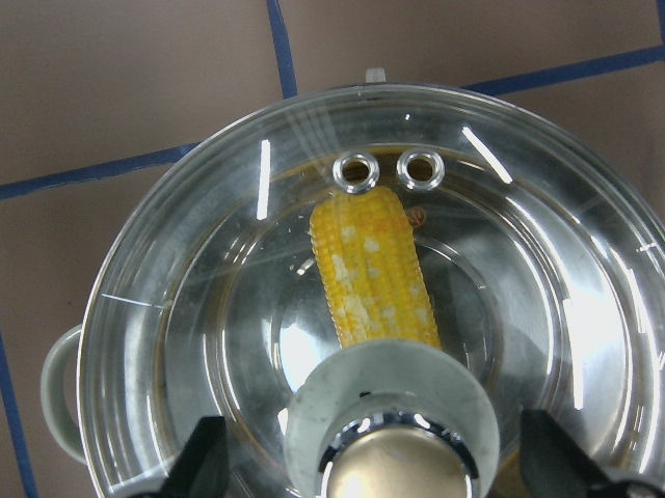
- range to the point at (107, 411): 0.20 meters
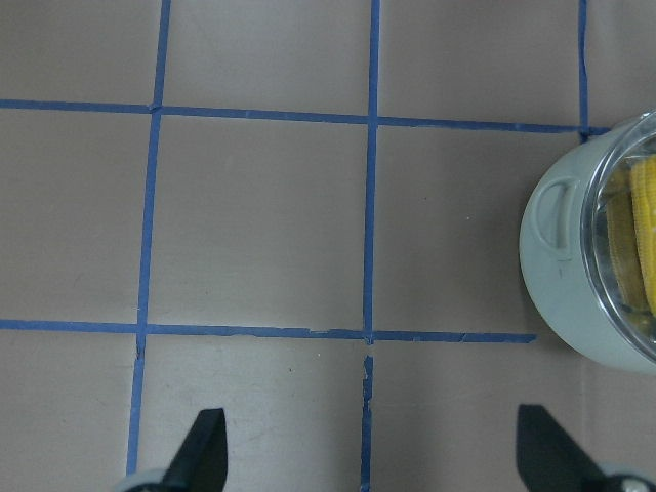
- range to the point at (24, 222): 0.50 meters
